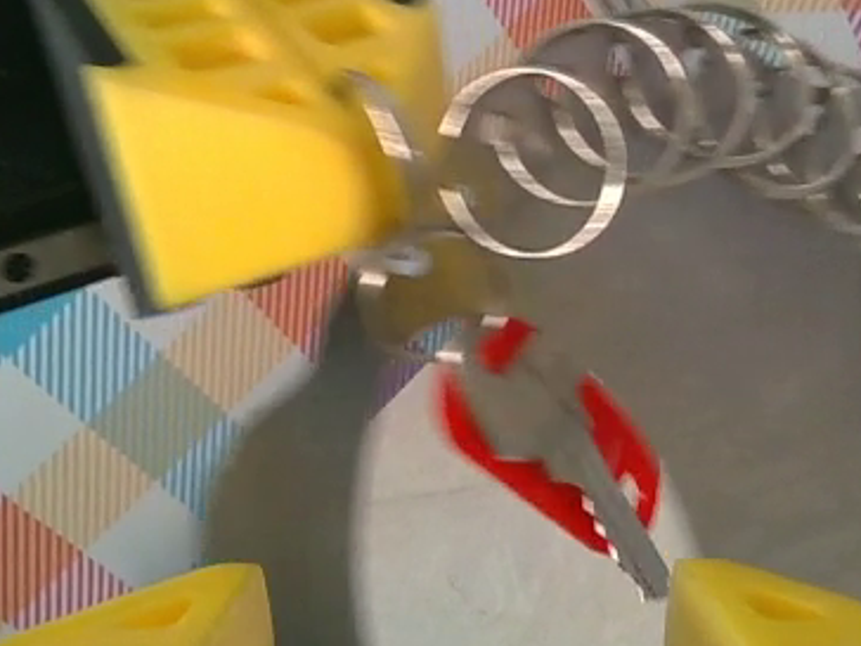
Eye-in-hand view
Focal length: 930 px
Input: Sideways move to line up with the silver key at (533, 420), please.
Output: Right by 1.0 cm.
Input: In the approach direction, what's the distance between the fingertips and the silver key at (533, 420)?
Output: Around 3.8 cm.
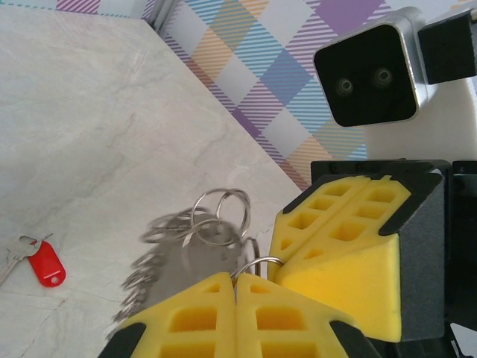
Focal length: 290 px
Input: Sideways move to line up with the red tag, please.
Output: Left by 17.8 cm.
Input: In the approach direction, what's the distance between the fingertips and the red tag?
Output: Around 14.4 cm.
